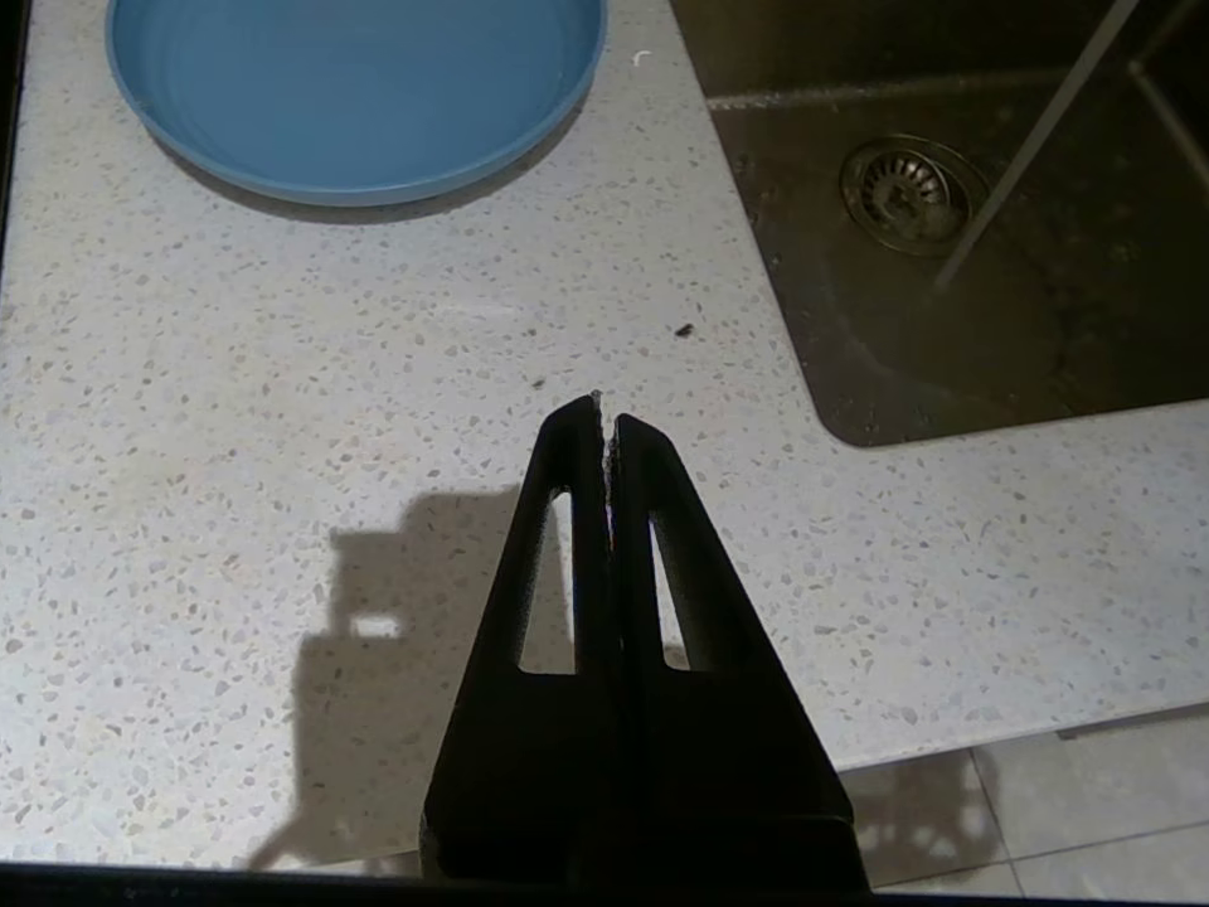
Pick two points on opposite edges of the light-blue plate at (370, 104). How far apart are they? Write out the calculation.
True size ≈ 16.6 cm
Endpoints: (127, 104), (579, 104)
Size in the image = 579 - 127 = 452 px
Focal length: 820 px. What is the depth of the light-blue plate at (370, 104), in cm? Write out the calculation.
Distance = focal length × true size / size in the image = 820 × 16.6 / 452 = 30.1 cm
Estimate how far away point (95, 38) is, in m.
0.340
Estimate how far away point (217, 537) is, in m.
0.257
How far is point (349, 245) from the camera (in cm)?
30.4
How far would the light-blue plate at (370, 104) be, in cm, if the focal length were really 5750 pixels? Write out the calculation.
Distance = focal length × true size / size in the image = 5750 × 16.6 / 452 = 211.2 cm
